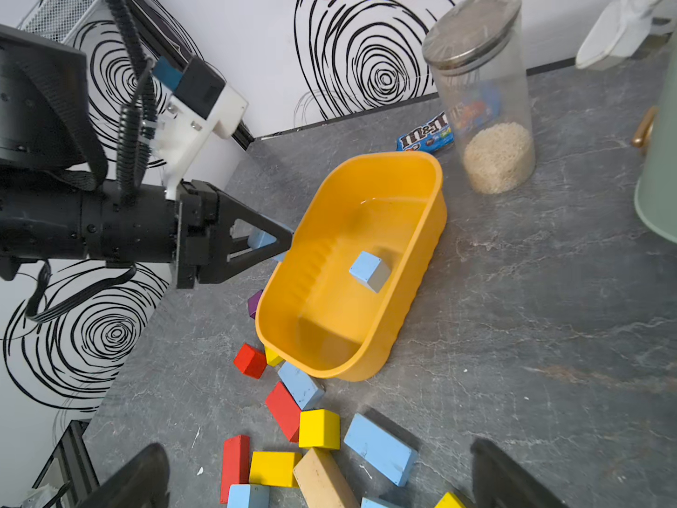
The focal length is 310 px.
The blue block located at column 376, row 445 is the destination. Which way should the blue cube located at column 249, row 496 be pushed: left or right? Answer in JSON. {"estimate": "right"}
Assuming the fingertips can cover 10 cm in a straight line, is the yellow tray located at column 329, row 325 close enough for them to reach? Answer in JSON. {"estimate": false}
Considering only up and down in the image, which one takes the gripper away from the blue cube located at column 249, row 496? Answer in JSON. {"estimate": "up"}
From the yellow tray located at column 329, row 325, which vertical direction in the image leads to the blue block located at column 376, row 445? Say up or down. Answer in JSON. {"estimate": "down"}
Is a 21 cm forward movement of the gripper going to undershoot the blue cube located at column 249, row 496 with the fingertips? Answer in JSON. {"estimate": false}
